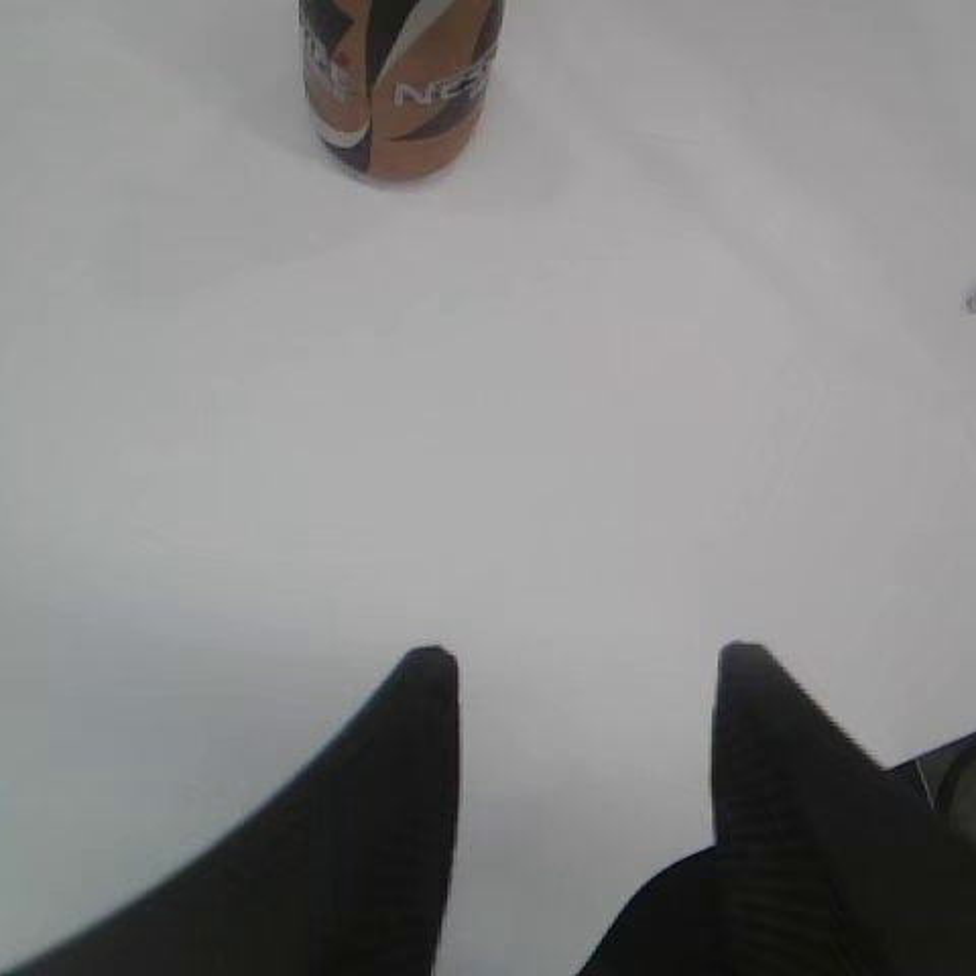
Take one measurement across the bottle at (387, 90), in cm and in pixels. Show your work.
True size ≈ 5.3 cm
Edges: (308, 90), (484, 90)
Size in the image = 484 - 308 = 176 px
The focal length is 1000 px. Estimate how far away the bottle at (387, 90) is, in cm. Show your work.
Distance = focal length * true size / size in the image = 1000 * 5.3 / 176 = 30.1 cm
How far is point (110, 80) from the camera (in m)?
0.33
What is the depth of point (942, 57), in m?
0.40
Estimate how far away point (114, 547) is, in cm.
30.3
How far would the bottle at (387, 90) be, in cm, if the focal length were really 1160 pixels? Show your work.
Distance = focal length * true size / size in the image = 1160 * 5.3 / 176 = 34.9 cm
